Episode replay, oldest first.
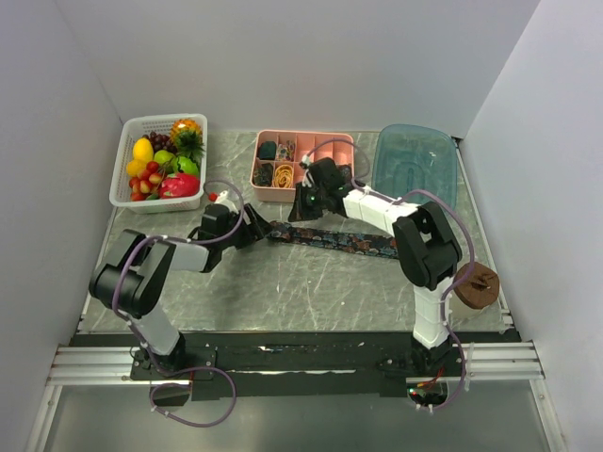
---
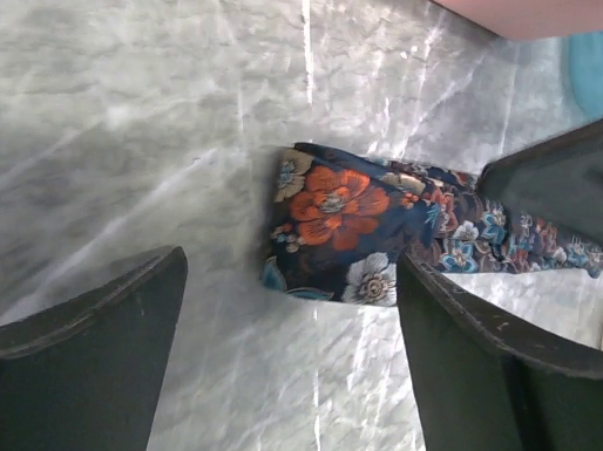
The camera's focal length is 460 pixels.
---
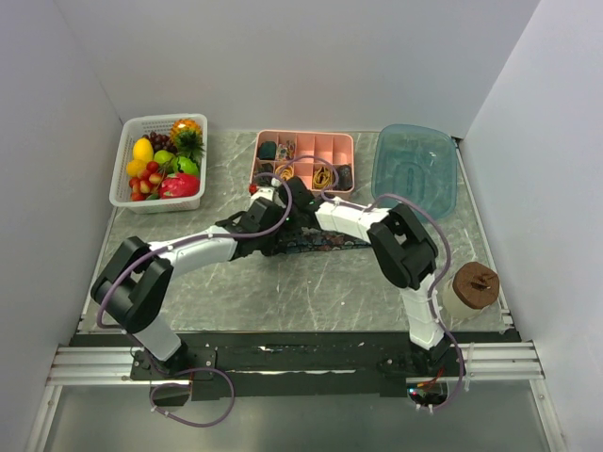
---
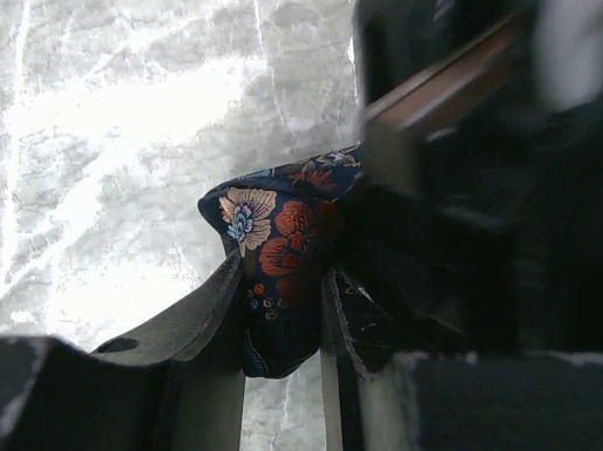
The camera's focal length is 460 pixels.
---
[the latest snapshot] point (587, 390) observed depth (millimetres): 32
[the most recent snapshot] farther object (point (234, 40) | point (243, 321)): point (234, 40)
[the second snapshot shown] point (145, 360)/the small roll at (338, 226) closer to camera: point (145, 360)
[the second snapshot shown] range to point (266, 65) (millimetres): 176
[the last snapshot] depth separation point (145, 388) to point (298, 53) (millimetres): 127
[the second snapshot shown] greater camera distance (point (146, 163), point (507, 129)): point (507, 129)
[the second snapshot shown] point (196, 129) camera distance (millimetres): 159
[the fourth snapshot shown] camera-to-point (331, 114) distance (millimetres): 184
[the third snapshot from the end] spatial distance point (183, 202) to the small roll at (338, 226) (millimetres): 54
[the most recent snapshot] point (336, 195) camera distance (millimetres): 128
